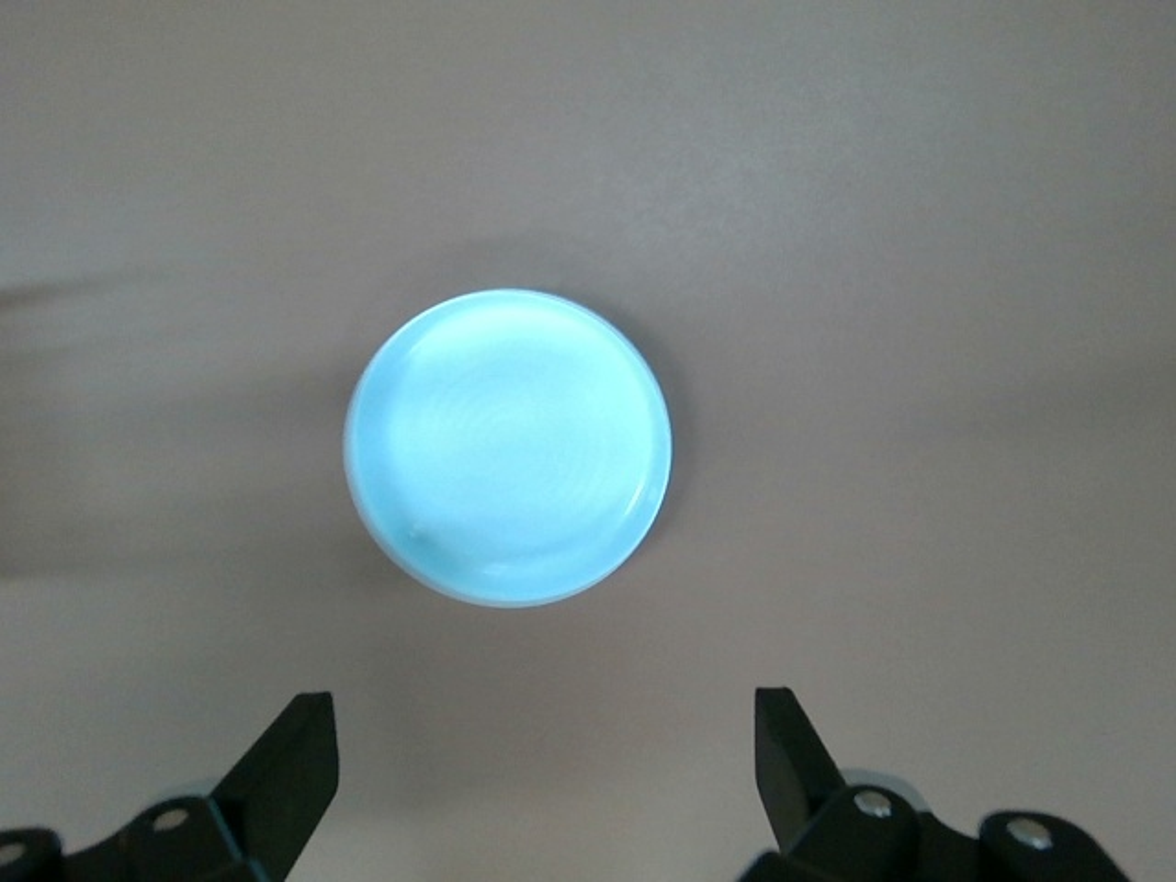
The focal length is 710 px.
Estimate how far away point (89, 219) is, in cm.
39.3
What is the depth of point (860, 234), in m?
0.398
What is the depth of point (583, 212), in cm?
39.5
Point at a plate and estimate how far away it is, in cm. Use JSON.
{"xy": [508, 445], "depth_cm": 42.3}
